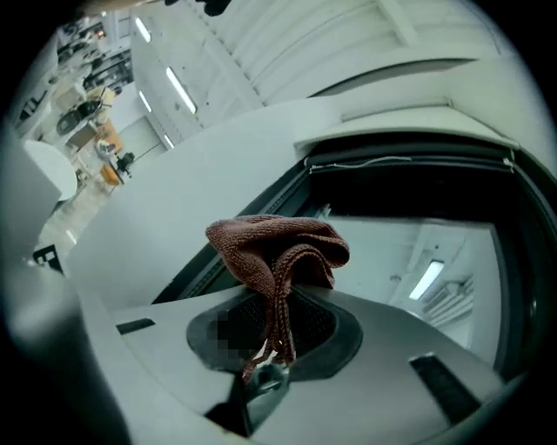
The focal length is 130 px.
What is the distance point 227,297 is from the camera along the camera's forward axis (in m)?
0.073

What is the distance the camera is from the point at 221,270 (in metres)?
0.302

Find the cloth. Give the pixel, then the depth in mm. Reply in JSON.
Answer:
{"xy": [277, 251], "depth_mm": 96}

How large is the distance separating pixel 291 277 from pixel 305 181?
0.434 m

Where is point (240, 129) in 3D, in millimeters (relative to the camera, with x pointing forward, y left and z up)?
(329, 114, 264)

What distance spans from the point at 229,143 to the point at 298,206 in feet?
0.973

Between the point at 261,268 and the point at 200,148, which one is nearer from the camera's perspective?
the point at 261,268

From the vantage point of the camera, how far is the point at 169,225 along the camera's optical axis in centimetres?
24.9

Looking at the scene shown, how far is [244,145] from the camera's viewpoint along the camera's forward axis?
1.144 feet

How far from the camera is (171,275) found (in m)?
0.256

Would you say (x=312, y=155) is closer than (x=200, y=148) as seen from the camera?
No

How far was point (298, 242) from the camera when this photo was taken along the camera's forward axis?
0.324ft

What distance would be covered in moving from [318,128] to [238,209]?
1.899 feet

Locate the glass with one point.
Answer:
[426, 253]

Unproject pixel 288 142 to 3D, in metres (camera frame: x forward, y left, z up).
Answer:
(0.458, -0.033, 0.293)

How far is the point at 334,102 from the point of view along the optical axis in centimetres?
67.9

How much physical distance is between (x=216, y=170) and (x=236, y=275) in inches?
12.14

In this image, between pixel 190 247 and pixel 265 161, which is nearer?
pixel 190 247

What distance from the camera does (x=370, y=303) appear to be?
0.188 feet
